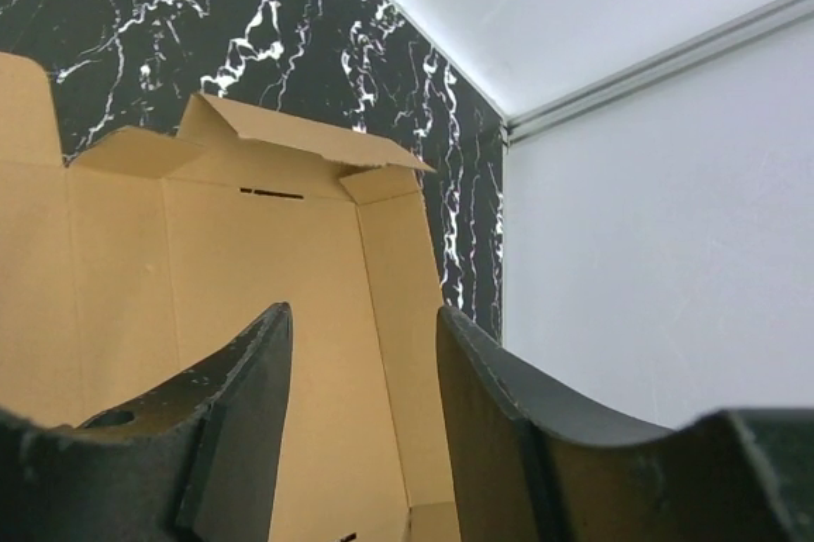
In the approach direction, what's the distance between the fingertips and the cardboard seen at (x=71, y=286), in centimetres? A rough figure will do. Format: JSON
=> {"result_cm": 10}
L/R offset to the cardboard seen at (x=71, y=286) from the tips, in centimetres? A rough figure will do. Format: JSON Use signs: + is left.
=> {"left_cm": 16}
